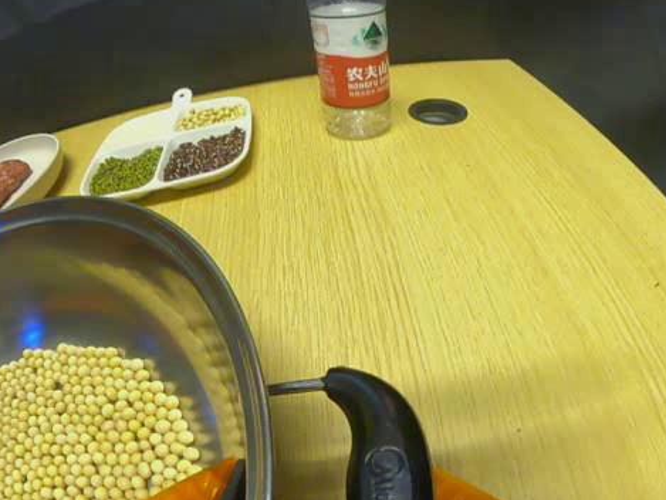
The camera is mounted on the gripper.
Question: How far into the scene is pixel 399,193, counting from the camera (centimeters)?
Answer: 31.6

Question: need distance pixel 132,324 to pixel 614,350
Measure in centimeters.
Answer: 24.0

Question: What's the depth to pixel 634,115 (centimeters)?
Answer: 50.5

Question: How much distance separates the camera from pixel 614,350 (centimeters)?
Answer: 19.8

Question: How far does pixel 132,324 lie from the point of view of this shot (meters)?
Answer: 0.198

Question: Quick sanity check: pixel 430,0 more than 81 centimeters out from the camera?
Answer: no

